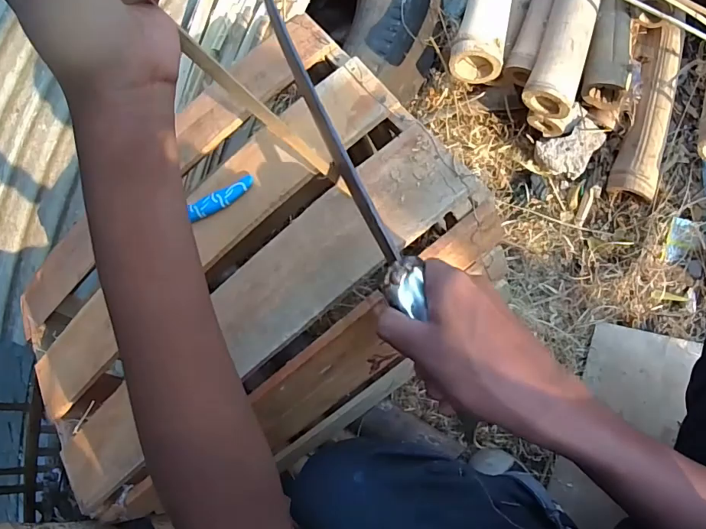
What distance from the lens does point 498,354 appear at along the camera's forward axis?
0.25 m

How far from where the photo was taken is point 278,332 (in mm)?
395

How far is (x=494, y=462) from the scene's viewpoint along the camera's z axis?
67.2 centimetres

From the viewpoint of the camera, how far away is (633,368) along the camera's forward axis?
0.61m

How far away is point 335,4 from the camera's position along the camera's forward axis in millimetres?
979

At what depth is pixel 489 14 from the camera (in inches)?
20.95

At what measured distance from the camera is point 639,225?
2.142 feet

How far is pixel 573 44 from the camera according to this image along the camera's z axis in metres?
0.54
